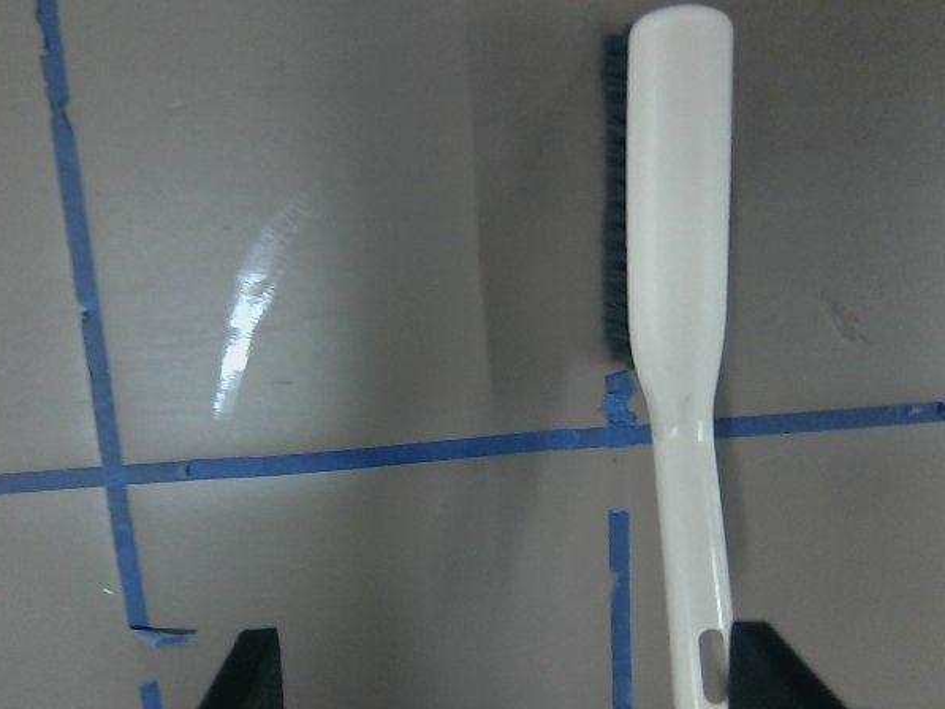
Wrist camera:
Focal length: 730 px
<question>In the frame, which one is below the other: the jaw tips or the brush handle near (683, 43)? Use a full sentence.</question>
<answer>The jaw tips appear below the brush handle near (683, 43) in the frame.</answer>
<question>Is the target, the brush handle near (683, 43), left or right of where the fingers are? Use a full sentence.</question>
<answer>The lateral correction needed for the brush handle near (683, 43) is to the right.</answer>
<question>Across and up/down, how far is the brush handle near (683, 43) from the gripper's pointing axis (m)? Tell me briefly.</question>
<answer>Go 0.073 m right and 0.166 m up.</answer>
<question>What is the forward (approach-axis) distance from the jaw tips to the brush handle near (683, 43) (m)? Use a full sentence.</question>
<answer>The forward distance from the fingertips along the gripper's axis to the brush handle near (683, 43) is 0.123 m.</answer>
